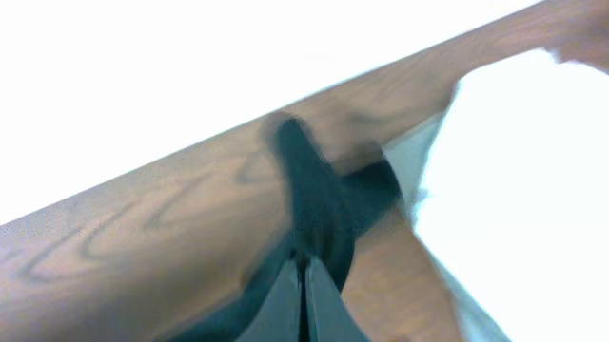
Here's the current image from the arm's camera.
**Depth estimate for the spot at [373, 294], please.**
30.4 centimetres.

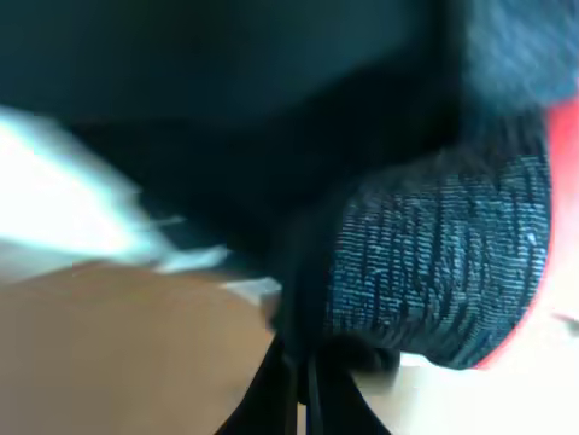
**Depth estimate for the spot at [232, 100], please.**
20.3 centimetres.

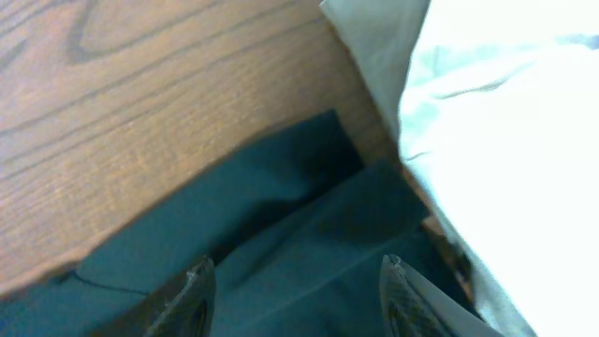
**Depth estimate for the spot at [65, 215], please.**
20.9 centimetres.

